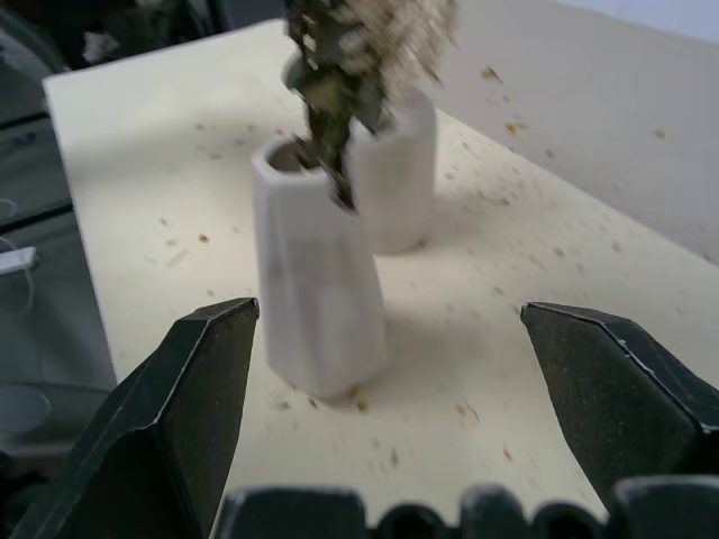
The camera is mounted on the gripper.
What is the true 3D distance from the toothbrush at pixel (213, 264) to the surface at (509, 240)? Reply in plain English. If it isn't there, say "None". None
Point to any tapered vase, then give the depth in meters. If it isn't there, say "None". (315, 281), 0.201 m
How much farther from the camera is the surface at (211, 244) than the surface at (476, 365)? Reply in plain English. How much farther the surface at (211, 244) is than the surface at (476, 365) from the camera: 0.092 m.
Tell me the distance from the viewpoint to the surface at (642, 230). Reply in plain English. The estimated depth of the surface at (642, 230) from the camera is 0.357 m.
